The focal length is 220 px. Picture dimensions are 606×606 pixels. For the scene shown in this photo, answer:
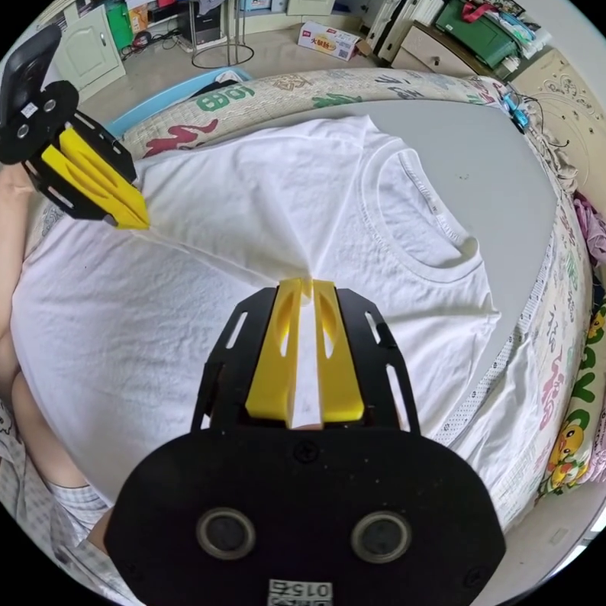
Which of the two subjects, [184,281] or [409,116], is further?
[409,116]

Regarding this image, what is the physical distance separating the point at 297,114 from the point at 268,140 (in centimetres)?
9.2

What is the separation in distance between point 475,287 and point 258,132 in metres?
0.327

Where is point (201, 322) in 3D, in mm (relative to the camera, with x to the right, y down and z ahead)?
(-94, 19, 189)

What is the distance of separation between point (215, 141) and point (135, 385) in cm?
29.6

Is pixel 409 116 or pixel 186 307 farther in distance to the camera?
pixel 409 116

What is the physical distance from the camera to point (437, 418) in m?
0.210

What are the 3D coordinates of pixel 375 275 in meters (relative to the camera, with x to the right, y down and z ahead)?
(0.075, -0.028, 0.214)

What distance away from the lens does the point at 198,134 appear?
21.0 cm

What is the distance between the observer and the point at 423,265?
22.3cm

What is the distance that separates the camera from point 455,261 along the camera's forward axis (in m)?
0.228

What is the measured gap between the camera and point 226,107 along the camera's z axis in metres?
0.221

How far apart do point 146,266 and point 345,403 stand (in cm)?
21.7

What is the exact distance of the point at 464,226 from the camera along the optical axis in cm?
24.9

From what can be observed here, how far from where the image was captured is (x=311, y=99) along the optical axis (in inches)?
9.70

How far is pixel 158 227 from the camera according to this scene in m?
0.183

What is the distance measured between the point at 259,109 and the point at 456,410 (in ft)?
1.660

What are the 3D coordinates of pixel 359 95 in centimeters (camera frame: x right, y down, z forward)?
(9.8, -36.0, 26.2)

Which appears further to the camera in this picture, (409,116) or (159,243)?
(409,116)

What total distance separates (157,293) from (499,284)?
456 mm

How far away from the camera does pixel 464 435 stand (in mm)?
229
